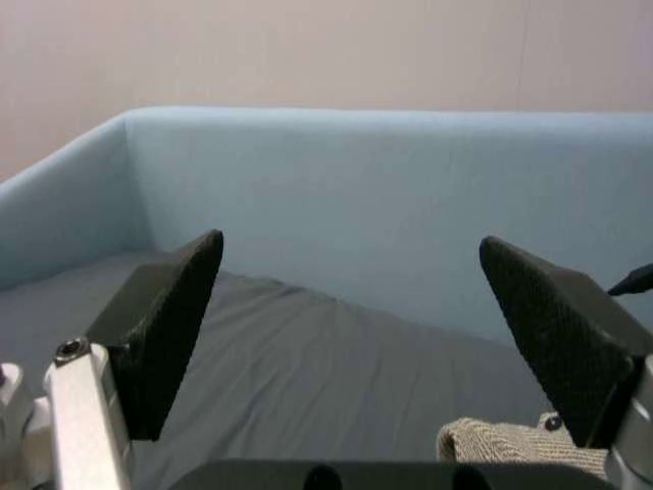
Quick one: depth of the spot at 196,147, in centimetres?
Approximately 103.0 centimetres
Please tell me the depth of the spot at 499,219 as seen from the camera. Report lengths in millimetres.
Approximately 710 millimetres
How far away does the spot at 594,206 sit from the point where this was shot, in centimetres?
Approximately 64.0 centimetres
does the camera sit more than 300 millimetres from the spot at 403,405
Yes
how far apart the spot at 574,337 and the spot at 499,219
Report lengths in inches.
Approximately 27.5 inches
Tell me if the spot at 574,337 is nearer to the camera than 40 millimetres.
No
